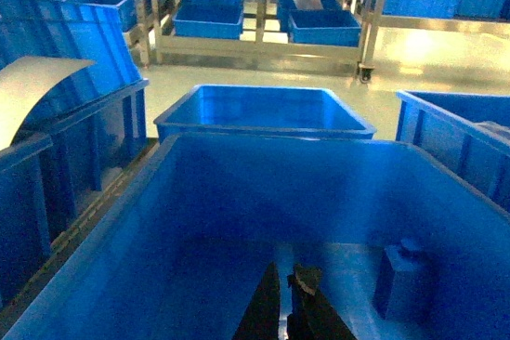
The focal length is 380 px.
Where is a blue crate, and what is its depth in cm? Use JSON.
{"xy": [214, 109], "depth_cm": 91.2}
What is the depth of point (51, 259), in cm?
48.1
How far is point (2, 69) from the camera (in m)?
0.457
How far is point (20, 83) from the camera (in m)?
0.434
